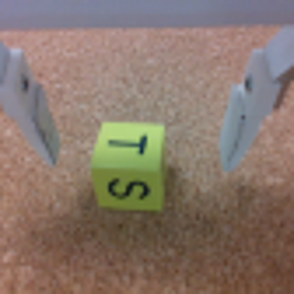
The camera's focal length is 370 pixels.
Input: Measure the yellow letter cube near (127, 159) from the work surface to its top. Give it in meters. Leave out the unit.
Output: 0.034
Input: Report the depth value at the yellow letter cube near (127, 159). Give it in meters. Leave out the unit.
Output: 0.182
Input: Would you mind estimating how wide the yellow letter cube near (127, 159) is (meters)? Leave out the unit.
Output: 0.036
